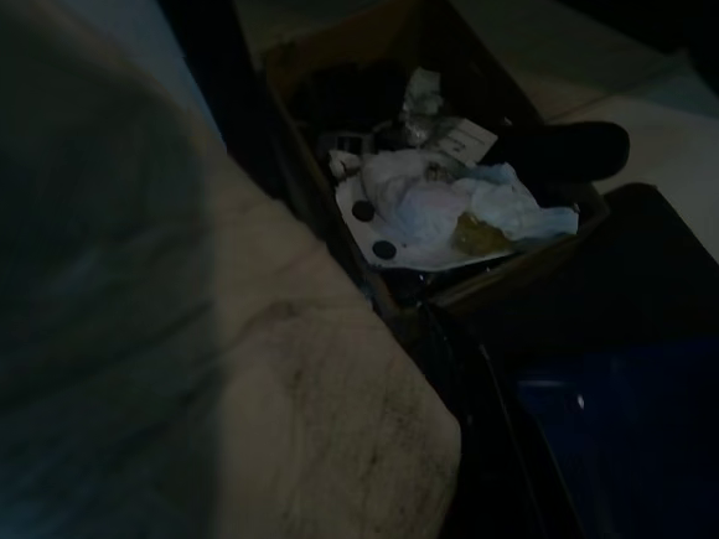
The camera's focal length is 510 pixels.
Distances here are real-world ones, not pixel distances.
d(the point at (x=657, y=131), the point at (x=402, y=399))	1007 mm
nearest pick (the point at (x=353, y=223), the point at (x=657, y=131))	the point at (x=353, y=223)
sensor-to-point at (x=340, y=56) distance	823 mm
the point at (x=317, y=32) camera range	772 mm
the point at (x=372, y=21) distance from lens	800 mm
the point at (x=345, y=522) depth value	61 mm
